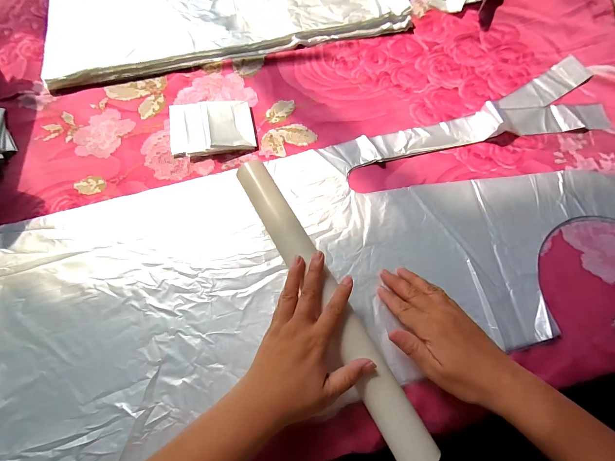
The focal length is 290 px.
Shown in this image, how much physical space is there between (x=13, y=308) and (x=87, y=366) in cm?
11.7

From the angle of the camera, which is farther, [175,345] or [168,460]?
[175,345]

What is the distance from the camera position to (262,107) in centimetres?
44.2

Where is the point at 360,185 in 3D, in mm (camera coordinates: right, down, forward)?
(72, -61, 393)

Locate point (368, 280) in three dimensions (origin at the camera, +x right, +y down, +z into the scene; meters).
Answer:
(0.073, 0.060, 0.349)

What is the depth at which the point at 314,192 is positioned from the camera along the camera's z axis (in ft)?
1.26

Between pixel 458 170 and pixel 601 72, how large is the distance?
0.966 ft

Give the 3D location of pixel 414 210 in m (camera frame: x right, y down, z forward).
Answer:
(0.139, -0.026, 0.378)

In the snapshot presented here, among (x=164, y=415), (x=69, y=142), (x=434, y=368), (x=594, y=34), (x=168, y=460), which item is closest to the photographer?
(x=168, y=460)

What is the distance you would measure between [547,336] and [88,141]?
2.074 feet

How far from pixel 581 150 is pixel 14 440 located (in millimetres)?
760

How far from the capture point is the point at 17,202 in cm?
38.0

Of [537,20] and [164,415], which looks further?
[537,20]

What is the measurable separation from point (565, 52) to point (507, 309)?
43.7 centimetres

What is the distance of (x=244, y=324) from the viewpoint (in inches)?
13.13

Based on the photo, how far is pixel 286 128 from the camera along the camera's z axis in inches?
16.93

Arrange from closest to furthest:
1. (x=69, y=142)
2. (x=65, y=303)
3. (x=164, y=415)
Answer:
(x=164, y=415)
(x=65, y=303)
(x=69, y=142)

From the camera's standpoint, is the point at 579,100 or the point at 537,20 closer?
the point at 579,100

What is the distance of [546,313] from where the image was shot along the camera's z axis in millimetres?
323

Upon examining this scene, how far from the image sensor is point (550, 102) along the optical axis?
0.43m

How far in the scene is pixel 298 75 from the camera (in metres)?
0.46

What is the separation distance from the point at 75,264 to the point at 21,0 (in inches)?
20.71

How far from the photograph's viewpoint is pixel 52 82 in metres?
0.43
